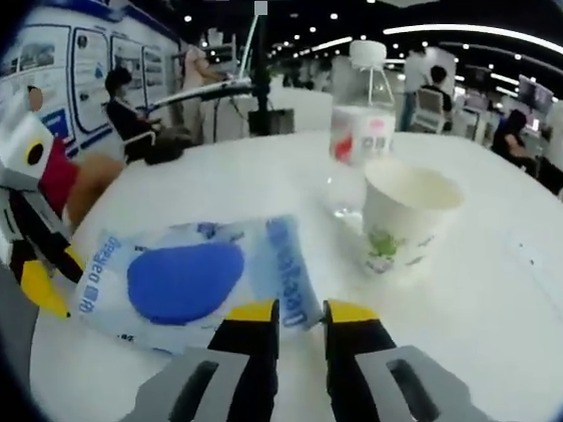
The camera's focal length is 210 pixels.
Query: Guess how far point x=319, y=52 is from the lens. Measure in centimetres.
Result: It's 366.4 centimetres away.
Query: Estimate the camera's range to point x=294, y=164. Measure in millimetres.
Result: Close to 334 millimetres.
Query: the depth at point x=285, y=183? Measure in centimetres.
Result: 28.3 centimetres or so.
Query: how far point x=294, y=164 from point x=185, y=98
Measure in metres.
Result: The distance is about 0.358 metres.
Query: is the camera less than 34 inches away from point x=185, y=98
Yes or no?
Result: Yes
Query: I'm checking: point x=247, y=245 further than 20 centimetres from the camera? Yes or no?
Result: No
